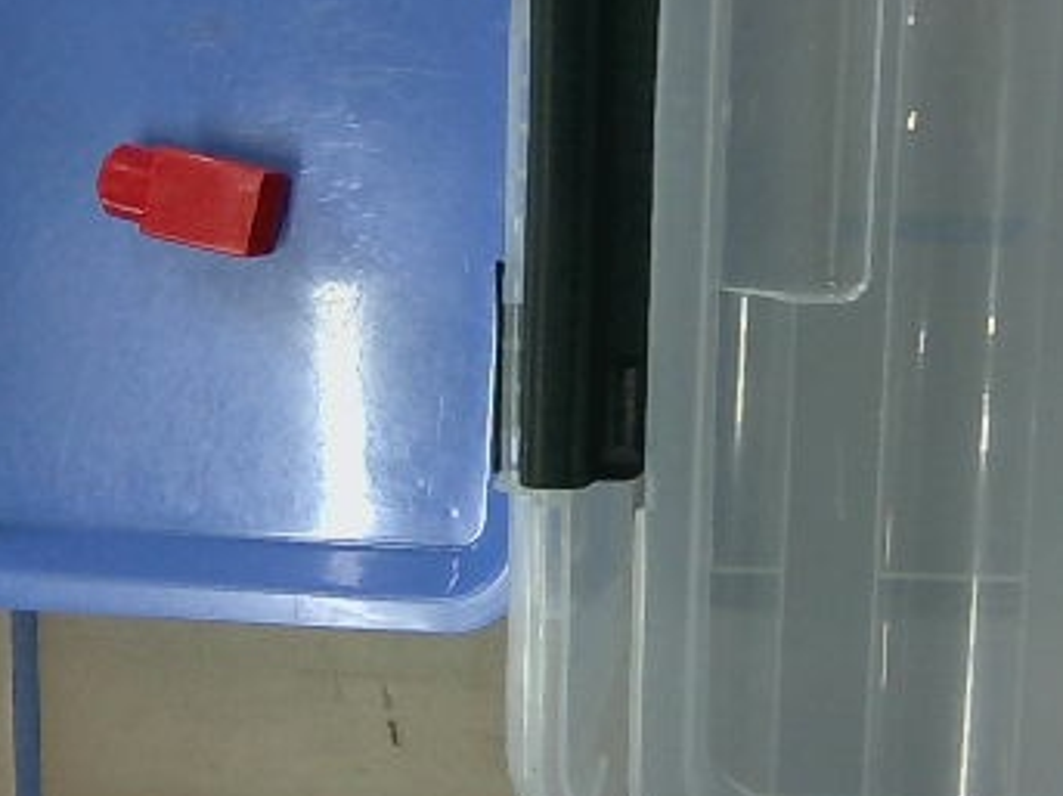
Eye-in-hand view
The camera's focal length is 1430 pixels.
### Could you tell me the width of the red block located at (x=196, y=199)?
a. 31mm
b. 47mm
a

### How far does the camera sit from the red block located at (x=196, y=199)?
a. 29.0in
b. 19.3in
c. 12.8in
b

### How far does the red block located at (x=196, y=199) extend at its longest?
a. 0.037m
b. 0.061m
b

